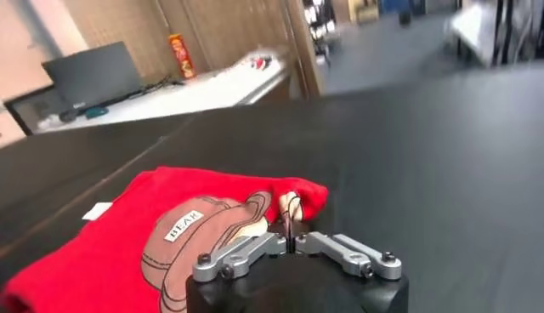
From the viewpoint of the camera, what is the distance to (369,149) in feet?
1.001

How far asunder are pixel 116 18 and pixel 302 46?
1.306m

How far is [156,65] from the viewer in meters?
1.836

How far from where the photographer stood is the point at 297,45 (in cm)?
113.0

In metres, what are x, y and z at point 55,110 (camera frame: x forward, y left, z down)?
(1.402, 1.105, -0.257)

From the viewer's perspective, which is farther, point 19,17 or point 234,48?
point 19,17

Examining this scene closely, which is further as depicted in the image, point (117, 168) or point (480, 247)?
point (117, 168)

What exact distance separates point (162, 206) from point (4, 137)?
188.8 centimetres

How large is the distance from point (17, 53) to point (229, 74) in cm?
167.2

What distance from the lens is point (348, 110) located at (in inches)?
15.61

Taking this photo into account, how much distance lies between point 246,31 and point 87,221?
1193 mm

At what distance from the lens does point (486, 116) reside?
275mm

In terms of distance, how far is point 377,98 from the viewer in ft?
1.282

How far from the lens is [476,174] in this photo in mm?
224

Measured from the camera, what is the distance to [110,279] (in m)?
0.218

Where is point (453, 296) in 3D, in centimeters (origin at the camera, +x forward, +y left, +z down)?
(16.1, -10.4, 7.9)

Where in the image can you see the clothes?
(102, 254)

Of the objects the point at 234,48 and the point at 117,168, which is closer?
the point at 117,168
